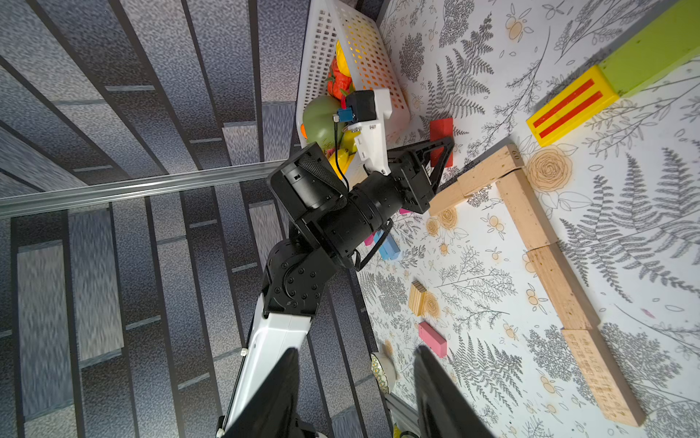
Relative to where the gripper currently aims, the green block seen at (x=638, y=55) lies 18.8 cm to the right and 10.7 cm up.
Looking at the red block seen at (x=441, y=126) and the pink block seen at (x=428, y=335), the one closer to the robot's fingers is the red block.
Ignoring sideways offset, the green block seen at (x=638, y=55) is ahead of the fingertips along the gripper's pointing direction by 13.0 cm.
